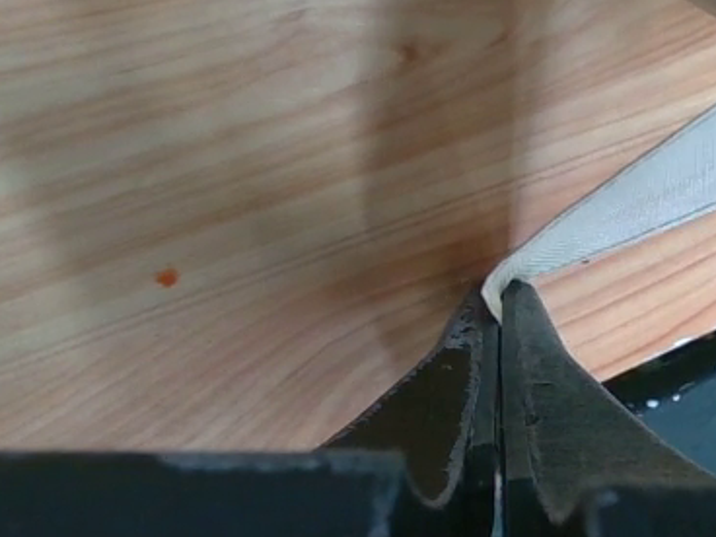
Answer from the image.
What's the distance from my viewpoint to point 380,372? About 15.4 cm
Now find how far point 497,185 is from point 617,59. About 3.0 cm
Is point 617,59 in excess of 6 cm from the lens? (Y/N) Y
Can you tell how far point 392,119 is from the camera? About 13.0 cm
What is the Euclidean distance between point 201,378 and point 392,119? About 5.2 cm
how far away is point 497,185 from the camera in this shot About 14.1 cm
